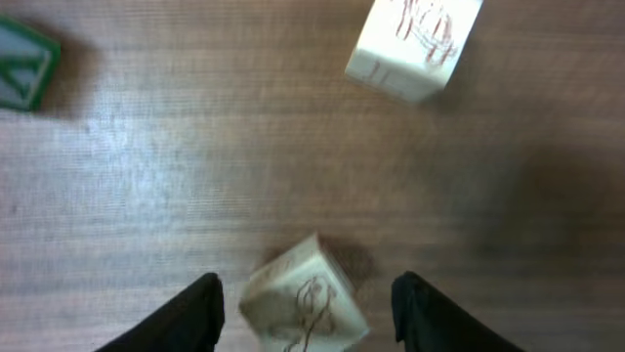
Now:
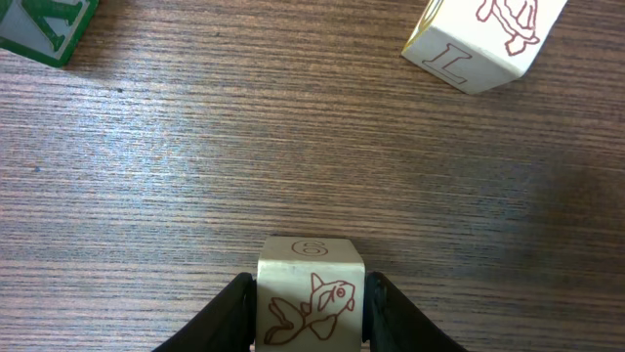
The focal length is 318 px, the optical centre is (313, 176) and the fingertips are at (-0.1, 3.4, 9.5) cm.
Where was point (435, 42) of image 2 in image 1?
[365, 61]
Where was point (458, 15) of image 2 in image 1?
[380, 36]
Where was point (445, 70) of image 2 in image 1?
[384, 84]
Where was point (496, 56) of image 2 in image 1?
[418, 70]
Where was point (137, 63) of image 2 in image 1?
[100, 102]
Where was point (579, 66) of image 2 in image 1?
[512, 68]
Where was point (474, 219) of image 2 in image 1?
[431, 219]
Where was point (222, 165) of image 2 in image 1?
[187, 190]
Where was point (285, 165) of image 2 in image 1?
[246, 185]
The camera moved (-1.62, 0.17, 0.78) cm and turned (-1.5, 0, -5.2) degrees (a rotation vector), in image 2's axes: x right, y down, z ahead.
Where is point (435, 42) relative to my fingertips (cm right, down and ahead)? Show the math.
In image 1: (365, 61)
Lens distortion: small
With the camera's turn undone = (365, 61) rotated by (1.5, 0, 5.2) degrees = (376, 57)
Parallax in x = 376 - 435 = -59 px
Pixels from centre = 376 - 313 = 63 px
Depth = (focal length × move right - pixels from centre × move ahead) / parallax = (318 × (-1.62) - 63 × 0.78) / (-59) = (-515.16 - 49.14) / (-59) = -564.3 / (-59) = 9.6 cm
Right of the camera = (x - centre x) × depth / focal length = (435 - 313) × 9.6 / 318 = 3.7 cm
Down from the camera = (y - centre y) × depth / focal length = (42 - 176) × 9.6 / 318 = -4.0 cm
Offset = (right, down, depth) - fingertips = (3.7, -4.0, 9.6) - (-0.1, 3.4, 9.5) = (3.8, -7.4, 0.1) cm
Between the fingers? no
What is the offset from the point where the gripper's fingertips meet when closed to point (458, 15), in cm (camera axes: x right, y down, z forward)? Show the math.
In image 1: (380, 36)
Lens distortion: small
With the camera's turn undone = (380, 36) rotated by (1.5, 0, 5.2) degrees = (394, 33)
Parallax in x = 394 - 458 = -64 px
Pixels from centre = 394 - 313 = 81 px
Depth = (focal length × move right - pixels from centre × move ahead) / parallax = (318 × (-1.62) - 81 × 0.78) / (-64) = (-515.16 - 63.18) / (-64) = -578.34 / (-64) = 9.0 cm
Right of the camera = (x - centre x) × depth / focal length = (458 - 313) × 9.0 / 318 = 4.1 cm
Down from the camera = (y - centre y) × depth / focal length = (15 - 176) × 9.0 / 318 = -4.6 cm
Offset = (right, down, depth) - fingertips = (4.1, -4.6, 9.0) - (-0.1, 3.4, 9.5) = (4.2, -8.0, -0.5) cm
Between the fingers? no
